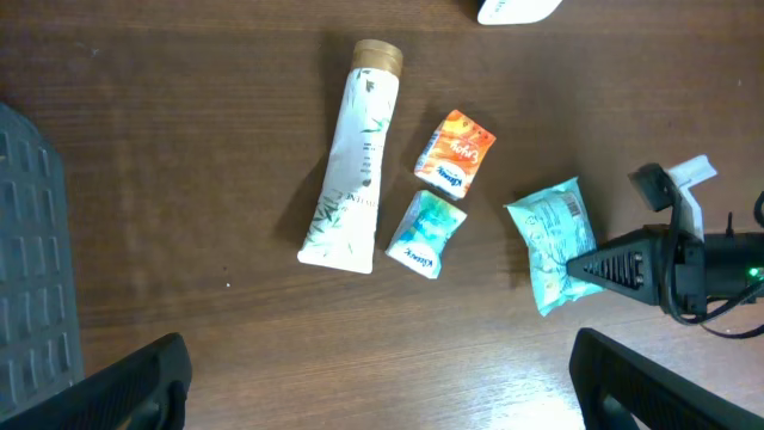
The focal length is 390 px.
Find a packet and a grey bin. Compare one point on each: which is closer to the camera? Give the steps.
Packet: pixel (550, 216), depth ≈ 39.1 cm
Grey bin: pixel (41, 352), depth ≈ 26.3 cm
Comparison: 26.3 < 39.1
Closer: grey bin
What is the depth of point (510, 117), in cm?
42.9
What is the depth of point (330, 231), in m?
0.346
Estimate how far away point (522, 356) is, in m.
0.418
